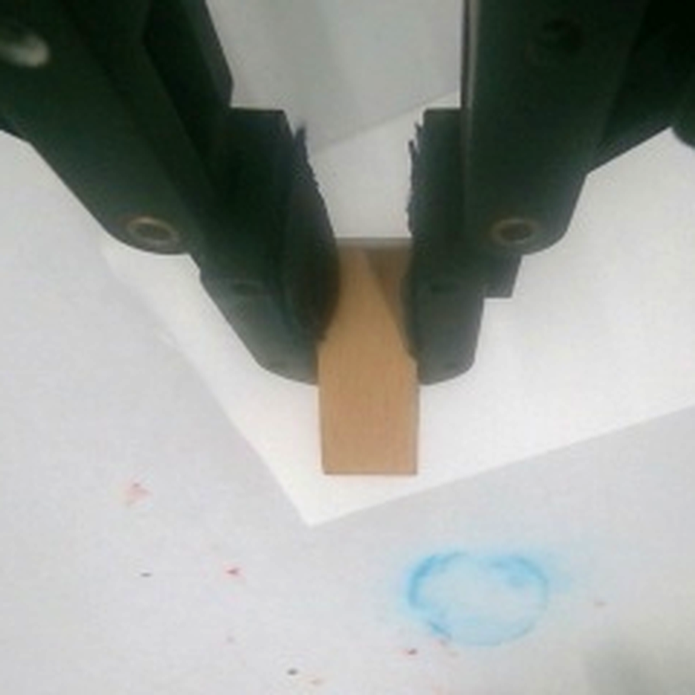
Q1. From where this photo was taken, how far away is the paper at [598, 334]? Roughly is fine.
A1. 17 centimeters

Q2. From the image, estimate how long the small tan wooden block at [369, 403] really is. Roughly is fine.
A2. 4 centimeters

